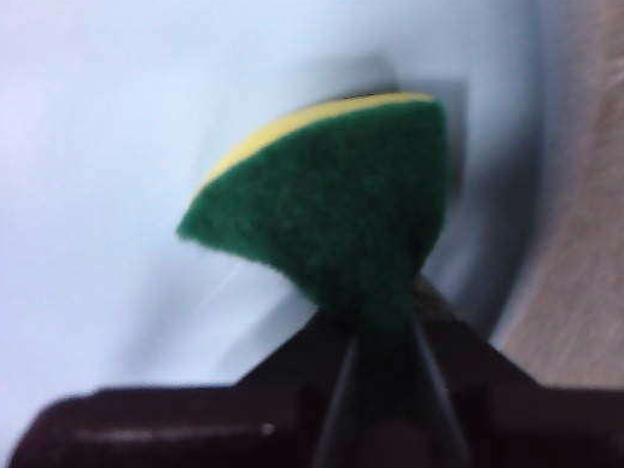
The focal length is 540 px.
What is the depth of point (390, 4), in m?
0.139
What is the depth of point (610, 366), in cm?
24.2
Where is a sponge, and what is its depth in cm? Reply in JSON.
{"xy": [330, 197], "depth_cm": 11.3}
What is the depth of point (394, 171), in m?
0.117
